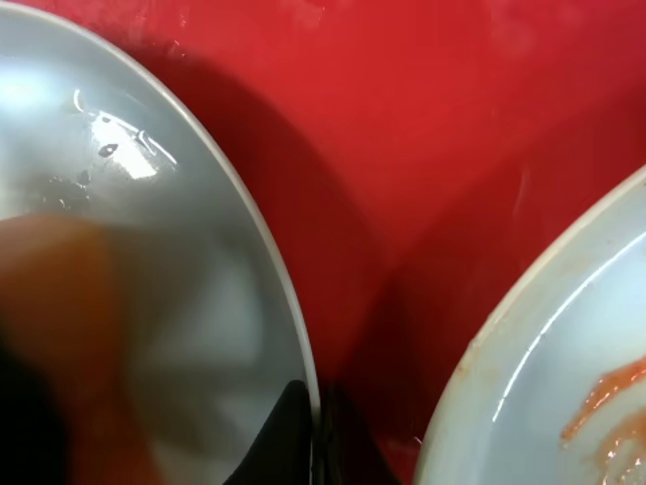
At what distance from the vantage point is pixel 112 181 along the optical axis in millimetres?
106

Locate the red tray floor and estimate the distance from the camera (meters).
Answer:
(454, 121), 0.089 meters

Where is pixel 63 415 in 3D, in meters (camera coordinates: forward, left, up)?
(0.097, 0.059, -0.039)

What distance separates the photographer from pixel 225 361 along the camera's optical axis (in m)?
0.10

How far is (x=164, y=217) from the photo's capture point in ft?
0.34

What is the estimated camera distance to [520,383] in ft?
0.29

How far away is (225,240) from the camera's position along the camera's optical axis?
99 mm

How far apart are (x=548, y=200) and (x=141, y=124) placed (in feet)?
0.30

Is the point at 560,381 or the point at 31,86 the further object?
the point at 31,86

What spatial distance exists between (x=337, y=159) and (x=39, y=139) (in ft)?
0.26

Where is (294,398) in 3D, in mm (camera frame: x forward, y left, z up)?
(82, 5, -29)

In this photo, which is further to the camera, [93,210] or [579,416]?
[93,210]

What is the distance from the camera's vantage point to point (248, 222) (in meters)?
0.10

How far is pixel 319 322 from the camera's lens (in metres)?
0.10

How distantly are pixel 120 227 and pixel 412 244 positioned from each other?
0.229 ft

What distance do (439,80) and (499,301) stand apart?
4.7cm

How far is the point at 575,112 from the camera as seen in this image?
83 mm
